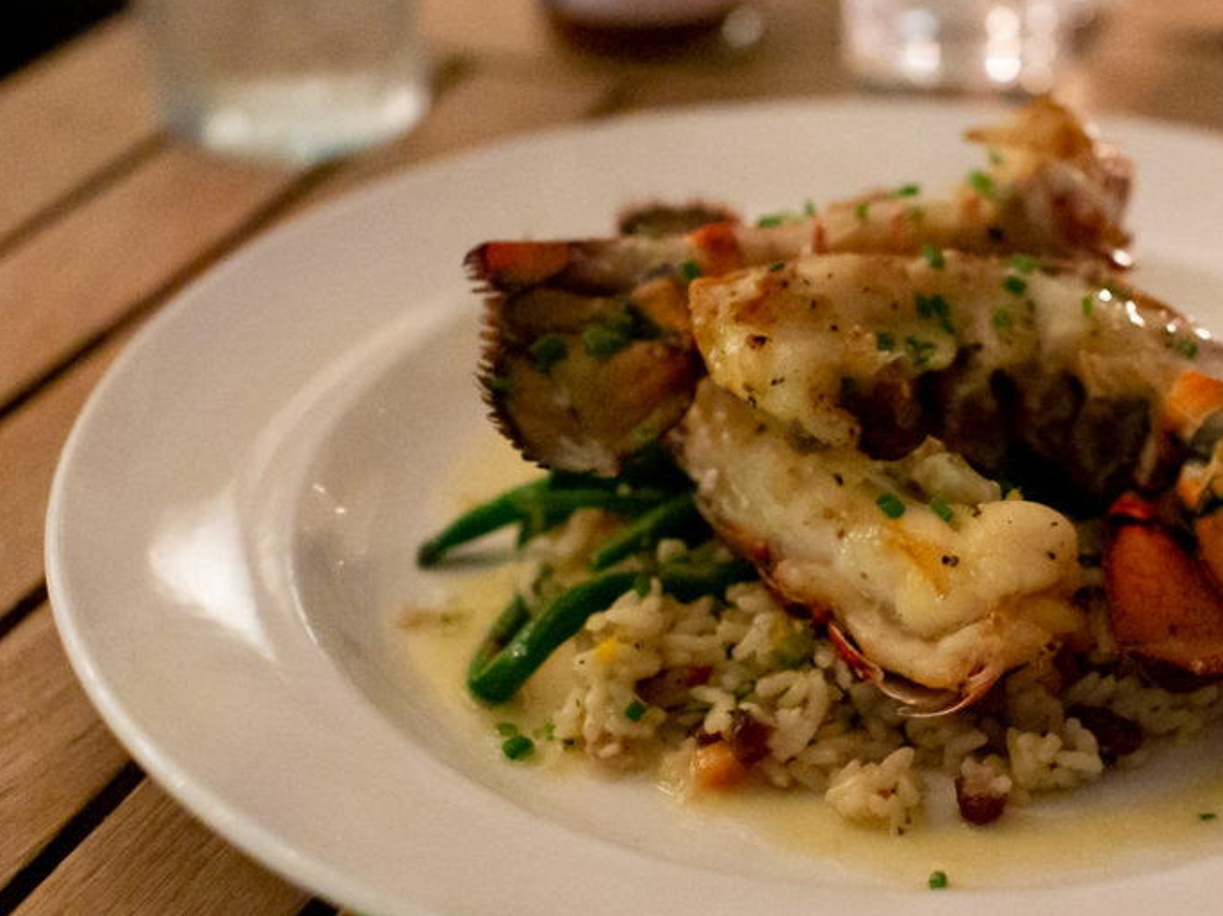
farther of the seafood dish near (902,494) and point (40,164): Point (40,164).
the green bean near (580,612) depth (from camera): 17.1 in.
camera-to-point (1120,681) distance: 16.6 in.
depth reading for point (1166,646): 15.9 in.
